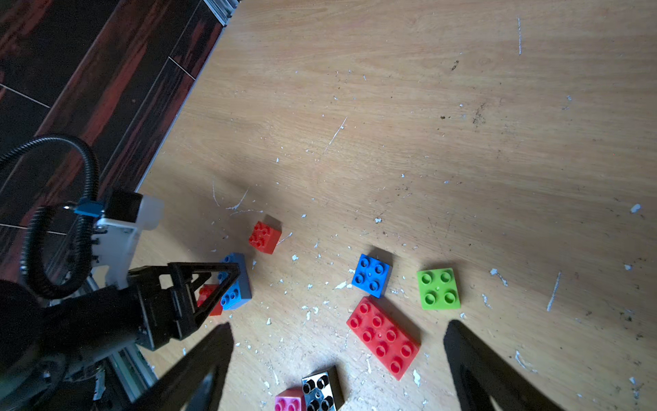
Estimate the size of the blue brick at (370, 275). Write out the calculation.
True size ≈ 3.3 cm
Endpoints: (355, 270), (387, 282)
Size in pixels = √((387 - 355)² + (282 - 270)²) = 34 px
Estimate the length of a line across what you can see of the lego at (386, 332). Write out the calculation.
True size ≈ 3.3 cm
Endpoints: (370, 350), (395, 323)
Size in pixels = √((395 - 370)² + (350 - 323)²) = 37 px
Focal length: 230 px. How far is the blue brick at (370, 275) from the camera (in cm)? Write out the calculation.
Distance = focal length × true size / size in pixels = 230 × 3.3 / 34 = 22.3 cm
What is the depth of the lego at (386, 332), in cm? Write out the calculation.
Distance = focal length × true size / size in pixels = 230 × 3.3 / 37 = 20.5 cm
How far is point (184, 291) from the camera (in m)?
0.221
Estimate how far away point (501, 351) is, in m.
0.190
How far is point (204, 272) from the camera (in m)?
0.248
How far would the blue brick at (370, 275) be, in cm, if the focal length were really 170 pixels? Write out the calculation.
Distance = focal length × true size / size in pixels = 170 × 3.3 / 34 = 16.5 cm
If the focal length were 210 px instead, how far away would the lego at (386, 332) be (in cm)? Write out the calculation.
Distance = focal length × true size / size in pixels = 210 × 3.3 / 37 = 18.7 cm
